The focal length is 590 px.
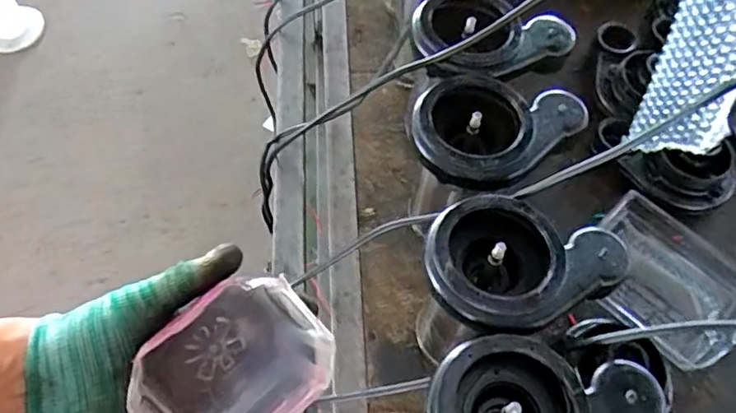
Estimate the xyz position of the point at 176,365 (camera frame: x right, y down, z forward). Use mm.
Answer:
(-113, 94, 351)

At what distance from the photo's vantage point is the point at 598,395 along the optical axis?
43.2cm

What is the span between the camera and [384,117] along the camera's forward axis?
2.603 feet

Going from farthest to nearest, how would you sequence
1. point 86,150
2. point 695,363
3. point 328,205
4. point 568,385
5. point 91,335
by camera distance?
point 86,150
point 328,205
point 695,363
point 568,385
point 91,335

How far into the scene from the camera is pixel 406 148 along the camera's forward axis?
780 millimetres

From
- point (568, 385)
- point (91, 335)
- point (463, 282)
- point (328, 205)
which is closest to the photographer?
point (91, 335)

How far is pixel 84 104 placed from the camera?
5.832ft

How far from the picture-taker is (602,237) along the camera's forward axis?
512 millimetres

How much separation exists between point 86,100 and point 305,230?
1.365 metres

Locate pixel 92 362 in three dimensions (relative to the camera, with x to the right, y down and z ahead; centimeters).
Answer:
(-15.7, 8.9, 33.7)

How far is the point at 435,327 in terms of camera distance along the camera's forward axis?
63.5 centimetres

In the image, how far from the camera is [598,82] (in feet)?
2.716

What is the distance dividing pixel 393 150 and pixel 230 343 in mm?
462

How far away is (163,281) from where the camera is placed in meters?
0.348

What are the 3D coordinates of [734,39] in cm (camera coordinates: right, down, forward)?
(33.7, -15.4, 54.4)

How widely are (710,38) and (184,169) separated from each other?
1.409 metres

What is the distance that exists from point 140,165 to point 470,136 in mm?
1311

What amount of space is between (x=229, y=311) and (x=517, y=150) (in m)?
0.311

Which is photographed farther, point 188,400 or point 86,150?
point 86,150

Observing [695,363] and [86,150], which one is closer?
[695,363]

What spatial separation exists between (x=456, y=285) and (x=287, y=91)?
1.532 ft

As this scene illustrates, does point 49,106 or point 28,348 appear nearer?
point 28,348

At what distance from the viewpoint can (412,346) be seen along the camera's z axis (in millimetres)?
639
